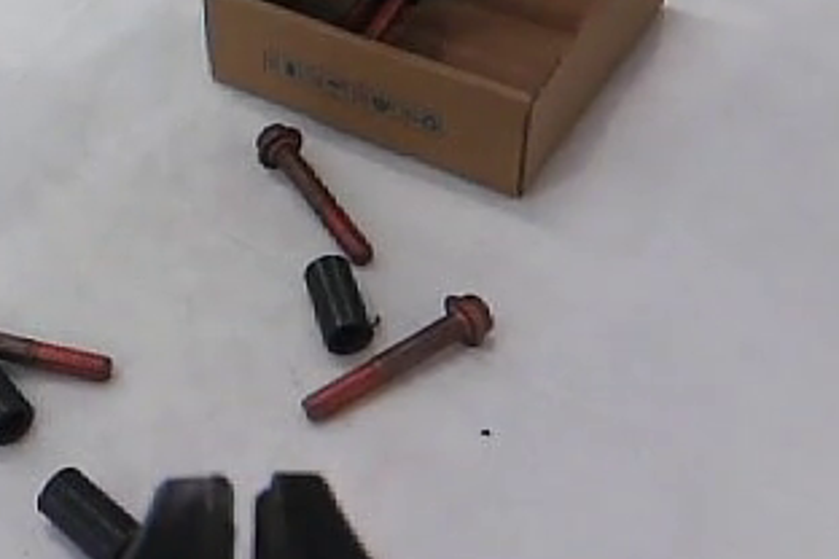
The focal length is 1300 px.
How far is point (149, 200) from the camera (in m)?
0.521
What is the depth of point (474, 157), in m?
0.507
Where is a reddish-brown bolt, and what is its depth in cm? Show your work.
Pixel: (469, 321)
Opposite edges: (321, 420), (484, 306)
Span in pixels = √((484 - 321)² + (420 - 306)²) = 199 px
Actual span ≈ 6.9 cm
Depth = focal length × actual span / span in pixels = 1300 × 6.9 / 199 = 45.1 cm
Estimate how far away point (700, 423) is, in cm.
43.1
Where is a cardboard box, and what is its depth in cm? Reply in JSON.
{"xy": [463, 73], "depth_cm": 48.9}
